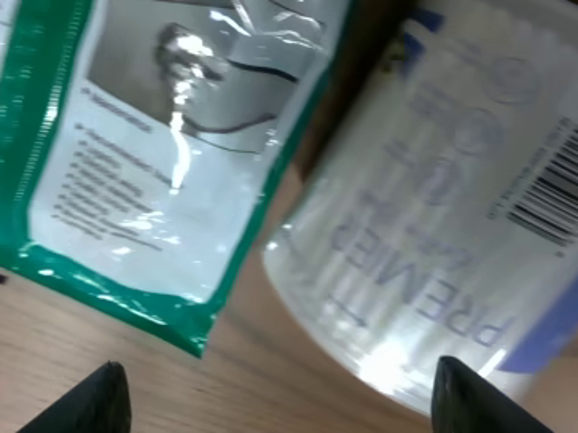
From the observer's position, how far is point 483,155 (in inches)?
3.91

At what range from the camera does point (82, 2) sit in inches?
4.89

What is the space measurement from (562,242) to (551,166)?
0.051 feet

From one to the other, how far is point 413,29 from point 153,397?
0.179m

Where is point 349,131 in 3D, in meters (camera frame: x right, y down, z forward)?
(0.014, -0.020, 0.124)

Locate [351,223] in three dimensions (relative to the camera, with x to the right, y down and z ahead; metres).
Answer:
(0.014, 0.002, 0.117)

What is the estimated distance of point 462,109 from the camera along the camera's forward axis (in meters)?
0.101

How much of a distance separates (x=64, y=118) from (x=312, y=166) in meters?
0.077

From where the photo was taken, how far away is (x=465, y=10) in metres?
0.100

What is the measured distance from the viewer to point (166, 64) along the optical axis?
0.125 meters

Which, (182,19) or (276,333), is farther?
(276,333)

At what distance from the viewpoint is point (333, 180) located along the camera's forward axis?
123 mm

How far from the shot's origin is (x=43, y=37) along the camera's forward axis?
0.130 metres

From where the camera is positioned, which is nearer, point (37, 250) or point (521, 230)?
point (521, 230)

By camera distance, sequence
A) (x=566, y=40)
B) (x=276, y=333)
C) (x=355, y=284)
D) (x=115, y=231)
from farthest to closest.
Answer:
1. (x=276, y=333)
2. (x=115, y=231)
3. (x=355, y=284)
4. (x=566, y=40)

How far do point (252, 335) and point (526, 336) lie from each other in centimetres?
11.6

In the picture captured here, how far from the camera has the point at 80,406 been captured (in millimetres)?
74

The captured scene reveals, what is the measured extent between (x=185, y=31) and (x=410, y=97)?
5.4 cm

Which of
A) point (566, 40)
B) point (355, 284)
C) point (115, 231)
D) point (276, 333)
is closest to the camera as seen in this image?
point (566, 40)

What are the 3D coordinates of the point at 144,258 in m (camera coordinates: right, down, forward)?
(-0.044, 0.013, 0.156)

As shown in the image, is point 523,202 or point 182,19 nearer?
point 523,202

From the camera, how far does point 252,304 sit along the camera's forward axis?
0.648ft
